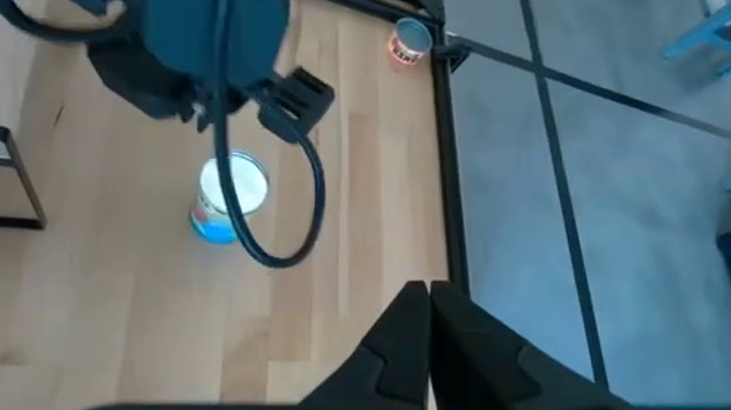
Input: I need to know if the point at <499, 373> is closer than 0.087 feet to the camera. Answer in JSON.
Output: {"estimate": false}
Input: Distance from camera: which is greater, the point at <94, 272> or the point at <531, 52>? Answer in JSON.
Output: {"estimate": "point at <531, 52>"}
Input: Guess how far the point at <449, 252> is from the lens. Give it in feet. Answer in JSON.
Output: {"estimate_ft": 2.2}
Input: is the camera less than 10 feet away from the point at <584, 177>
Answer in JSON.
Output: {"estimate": true}
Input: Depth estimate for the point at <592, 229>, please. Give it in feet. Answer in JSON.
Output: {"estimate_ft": 7.0}
